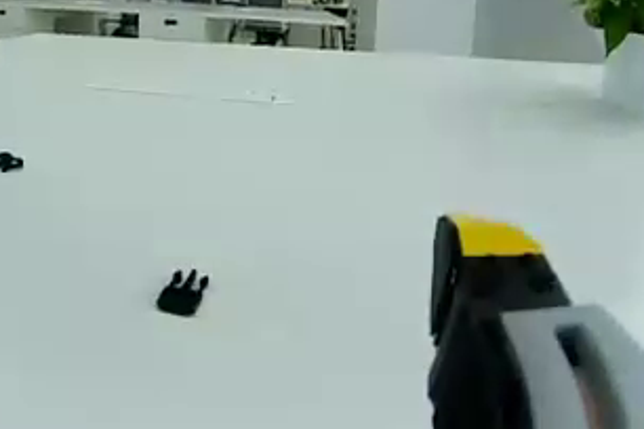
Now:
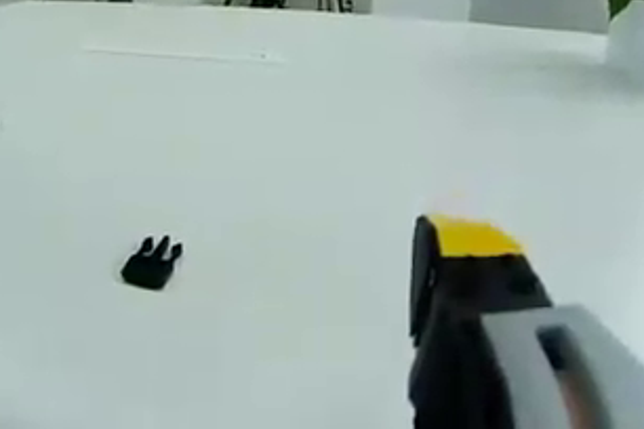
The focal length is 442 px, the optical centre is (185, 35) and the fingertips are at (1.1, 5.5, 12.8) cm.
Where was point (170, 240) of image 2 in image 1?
[198, 273]
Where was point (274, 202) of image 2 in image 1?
[290, 237]
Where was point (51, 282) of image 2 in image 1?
[87, 312]
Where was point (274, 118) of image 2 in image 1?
[287, 159]
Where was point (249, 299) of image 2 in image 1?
[270, 324]
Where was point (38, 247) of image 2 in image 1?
[72, 279]
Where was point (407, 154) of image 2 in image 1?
[413, 191]
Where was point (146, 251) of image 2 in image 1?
[176, 283]
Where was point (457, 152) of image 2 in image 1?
[460, 188]
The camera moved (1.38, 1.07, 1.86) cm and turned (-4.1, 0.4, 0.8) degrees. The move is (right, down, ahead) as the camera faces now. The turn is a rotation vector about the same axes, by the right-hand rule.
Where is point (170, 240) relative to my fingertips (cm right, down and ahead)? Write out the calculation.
In image 1: (198, 273)
Lens distortion: too large to triangulate
Depth ≈ 20.5 cm
Right of the camera ≈ -0.7 cm
Down from the camera ≈ 10.3 cm
Offset = (right, down, depth) - fingertips = (-0.7, 10.3, 20.5) - (1.1, 5.5, 12.8) = (-1.8, 4.8, 7.7) cm
Would closing now pinch that exact spot? no
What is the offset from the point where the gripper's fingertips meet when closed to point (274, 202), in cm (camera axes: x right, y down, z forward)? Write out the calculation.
In image 1: (290, 237)
Lens distortion: too large to triangulate
Depth ≈ 24.0 cm
Right of the camera ≈ 5.2 cm
Down from the camera ≈ 9.7 cm
Offset = (right, down, depth) - fingertips = (5.2, 9.7, 24.0) - (1.1, 5.5, 12.8) = (4.1, 4.2, 11.2) cm
Would closing now pinch that exact spot? no
